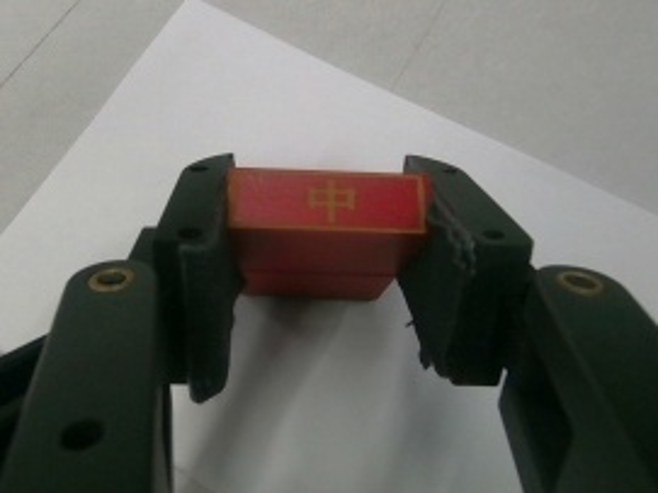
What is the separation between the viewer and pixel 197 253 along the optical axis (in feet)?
0.257

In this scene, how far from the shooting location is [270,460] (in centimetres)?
11.1

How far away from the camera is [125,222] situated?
12.5 centimetres

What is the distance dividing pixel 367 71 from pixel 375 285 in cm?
6.4

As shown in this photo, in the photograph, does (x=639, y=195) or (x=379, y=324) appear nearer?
(x=379, y=324)

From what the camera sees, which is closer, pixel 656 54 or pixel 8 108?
pixel 8 108

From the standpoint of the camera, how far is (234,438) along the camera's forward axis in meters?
0.111

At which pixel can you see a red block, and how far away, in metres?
[326, 234], 0.097 metres

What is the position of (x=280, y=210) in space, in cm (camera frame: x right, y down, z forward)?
(-0.9, -0.7, 9.7)

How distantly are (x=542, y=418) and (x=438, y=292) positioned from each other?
26 millimetres

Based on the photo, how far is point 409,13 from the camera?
0.513 ft

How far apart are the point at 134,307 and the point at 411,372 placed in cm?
7.0

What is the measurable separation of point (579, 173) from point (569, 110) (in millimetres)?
19

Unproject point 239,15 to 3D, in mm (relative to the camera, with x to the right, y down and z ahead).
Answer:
(-26, -66, 150)

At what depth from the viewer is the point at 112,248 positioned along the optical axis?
0.122 meters

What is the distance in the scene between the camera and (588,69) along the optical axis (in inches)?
6.15

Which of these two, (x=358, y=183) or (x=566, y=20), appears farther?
(x=566, y=20)

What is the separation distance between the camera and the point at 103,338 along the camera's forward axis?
63mm
